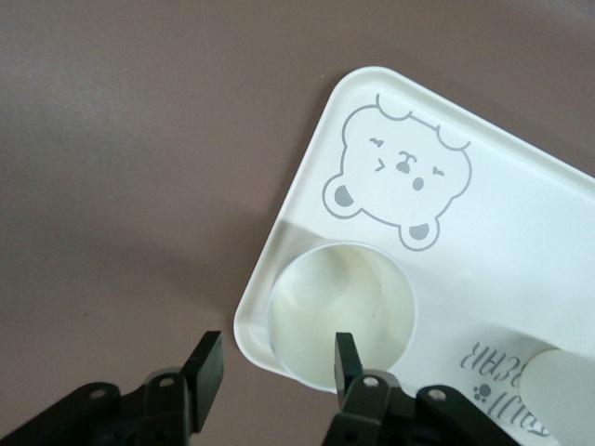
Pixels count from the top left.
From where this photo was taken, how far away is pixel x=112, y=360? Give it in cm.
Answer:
Depth: 25.0 cm.
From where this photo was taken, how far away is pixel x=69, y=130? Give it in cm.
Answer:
Depth: 23.1 cm.
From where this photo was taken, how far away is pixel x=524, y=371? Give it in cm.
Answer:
Depth: 28.8 cm.
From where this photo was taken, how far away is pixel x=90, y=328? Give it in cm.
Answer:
Depth: 24.5 cm.
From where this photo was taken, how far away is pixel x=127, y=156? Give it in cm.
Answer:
Depth: 23.7 cm.
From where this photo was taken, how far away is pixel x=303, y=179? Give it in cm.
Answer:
Depth: 24.7 cm.
